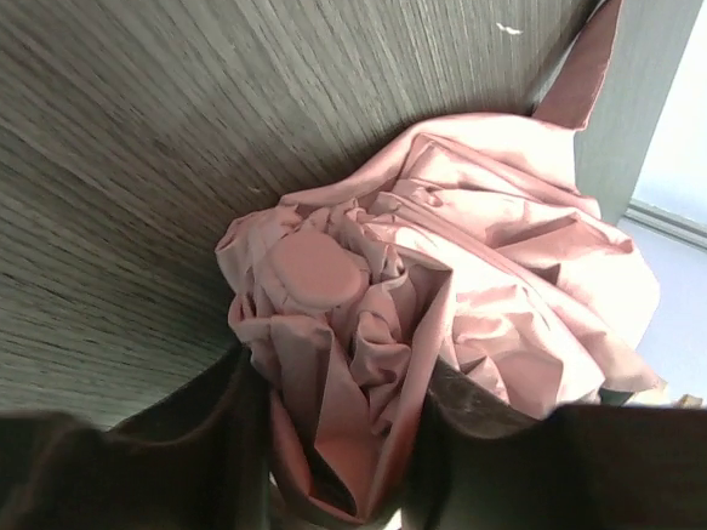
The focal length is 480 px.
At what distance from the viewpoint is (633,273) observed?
0.20 m

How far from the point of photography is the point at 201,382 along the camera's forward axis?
9.3 cm

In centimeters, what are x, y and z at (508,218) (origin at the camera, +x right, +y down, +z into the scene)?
(5.7, -1.7, 17.7)

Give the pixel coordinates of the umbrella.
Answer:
(465,285)

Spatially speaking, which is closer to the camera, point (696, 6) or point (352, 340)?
point (352, 340)

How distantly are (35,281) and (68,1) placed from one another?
0.05 metres

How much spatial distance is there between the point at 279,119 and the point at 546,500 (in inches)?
4.00

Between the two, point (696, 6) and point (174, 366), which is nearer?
point (174, 366)

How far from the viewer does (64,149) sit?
0.08 m

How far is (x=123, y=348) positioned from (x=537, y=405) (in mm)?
121

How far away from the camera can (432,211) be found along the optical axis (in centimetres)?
14.7

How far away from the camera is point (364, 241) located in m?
0.12

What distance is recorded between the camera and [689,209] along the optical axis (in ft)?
2.56

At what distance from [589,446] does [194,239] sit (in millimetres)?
99

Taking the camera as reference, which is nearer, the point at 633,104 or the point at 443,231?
the point at 443,231

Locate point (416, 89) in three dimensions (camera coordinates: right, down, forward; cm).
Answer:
(2.1, -5.8, 15.8)

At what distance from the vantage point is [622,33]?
12.13 inches

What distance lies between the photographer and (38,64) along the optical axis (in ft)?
0.24
